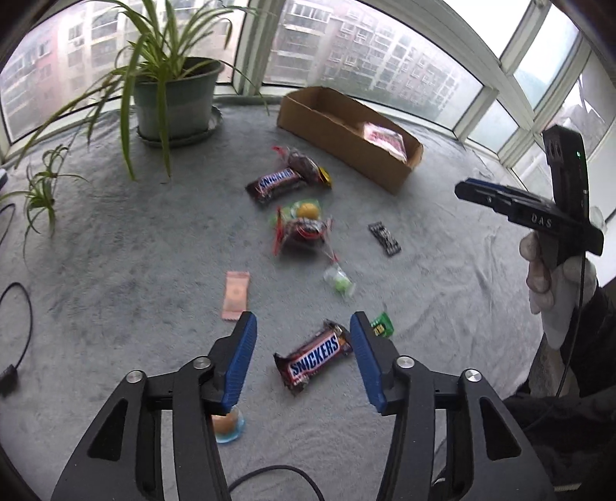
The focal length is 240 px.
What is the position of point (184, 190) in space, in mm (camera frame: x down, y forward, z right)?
(-82, 263, -150)

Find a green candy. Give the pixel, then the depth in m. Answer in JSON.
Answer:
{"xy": [340, 282], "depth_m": 0.247}

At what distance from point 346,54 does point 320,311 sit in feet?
1.942

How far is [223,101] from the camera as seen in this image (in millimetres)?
390

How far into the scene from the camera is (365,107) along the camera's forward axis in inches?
16.98

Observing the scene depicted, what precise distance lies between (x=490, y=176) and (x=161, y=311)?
3.720 ft

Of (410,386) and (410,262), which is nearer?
(410,386)

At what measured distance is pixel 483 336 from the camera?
0.912 ft

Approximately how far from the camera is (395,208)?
0.359 metres

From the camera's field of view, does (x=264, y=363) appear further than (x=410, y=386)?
Yes

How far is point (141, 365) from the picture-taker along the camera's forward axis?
6.14 inches

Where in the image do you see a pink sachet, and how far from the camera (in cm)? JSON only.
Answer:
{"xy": [235, 294], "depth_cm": 21.5}

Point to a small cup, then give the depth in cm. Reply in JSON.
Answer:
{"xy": [226, 423], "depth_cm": 14.4}

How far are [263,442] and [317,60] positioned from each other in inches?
26.99

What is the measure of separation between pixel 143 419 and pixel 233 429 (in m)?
0.136

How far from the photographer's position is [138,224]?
22.1cm

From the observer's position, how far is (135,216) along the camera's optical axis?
225 mm

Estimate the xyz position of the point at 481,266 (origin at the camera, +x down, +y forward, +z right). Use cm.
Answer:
(2.0, 36.5, 34.6)

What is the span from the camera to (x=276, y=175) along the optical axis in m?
0.290

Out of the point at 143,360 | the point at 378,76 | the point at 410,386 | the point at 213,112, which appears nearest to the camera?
the point at 410,386
